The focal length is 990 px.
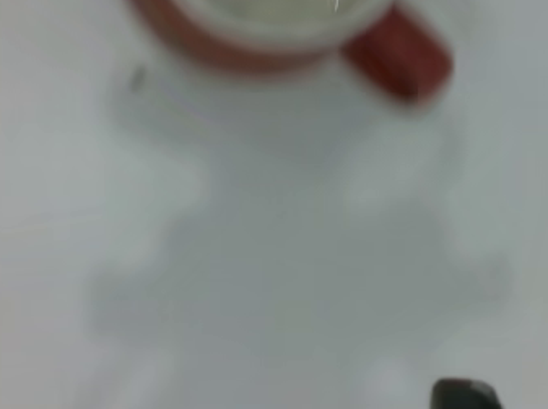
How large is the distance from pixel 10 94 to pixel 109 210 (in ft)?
0.173

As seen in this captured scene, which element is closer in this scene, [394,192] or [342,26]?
[342,26]

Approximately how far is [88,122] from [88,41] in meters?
0.028

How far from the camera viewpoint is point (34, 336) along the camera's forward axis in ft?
1.176

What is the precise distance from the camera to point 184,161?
357 mm

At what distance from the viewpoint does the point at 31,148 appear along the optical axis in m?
0.349

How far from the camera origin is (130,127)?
353 mm

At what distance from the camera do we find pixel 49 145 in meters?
0.350

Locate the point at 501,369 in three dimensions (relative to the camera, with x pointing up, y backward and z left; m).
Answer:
(-0.065, -0.387, -0.089)

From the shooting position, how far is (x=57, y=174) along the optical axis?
0.351m

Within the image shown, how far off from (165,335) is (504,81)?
0.520ft

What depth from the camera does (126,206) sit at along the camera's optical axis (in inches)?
14.04

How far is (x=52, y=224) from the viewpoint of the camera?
354 mm

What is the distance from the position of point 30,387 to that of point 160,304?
0.054 m

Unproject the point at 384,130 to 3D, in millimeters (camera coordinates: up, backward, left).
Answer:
(28, -367, -41)

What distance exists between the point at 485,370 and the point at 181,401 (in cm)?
11.8

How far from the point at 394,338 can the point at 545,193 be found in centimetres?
8.1

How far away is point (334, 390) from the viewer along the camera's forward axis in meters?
0.378

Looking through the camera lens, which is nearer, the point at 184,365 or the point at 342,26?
the point at 342,26

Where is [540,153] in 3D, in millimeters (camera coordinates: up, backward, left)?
(20, -377, -102)
